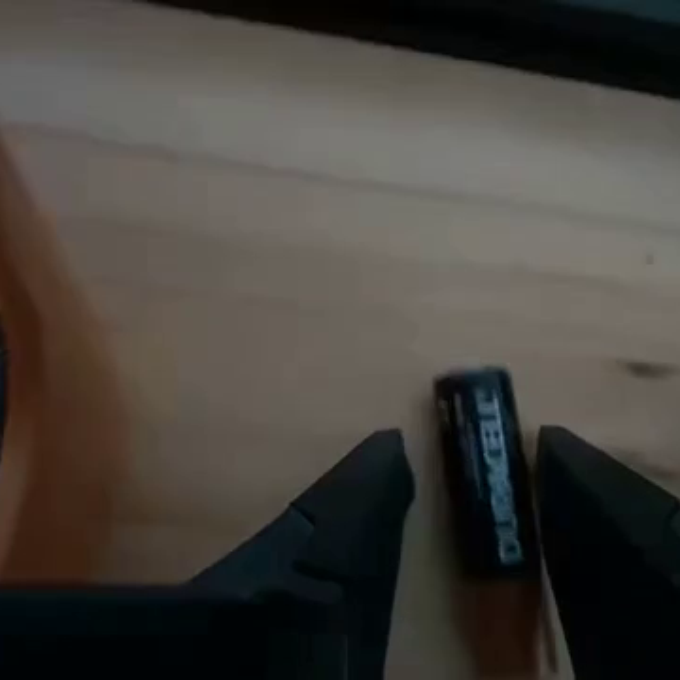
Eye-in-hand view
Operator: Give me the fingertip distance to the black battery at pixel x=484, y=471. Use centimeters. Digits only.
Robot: 1.3
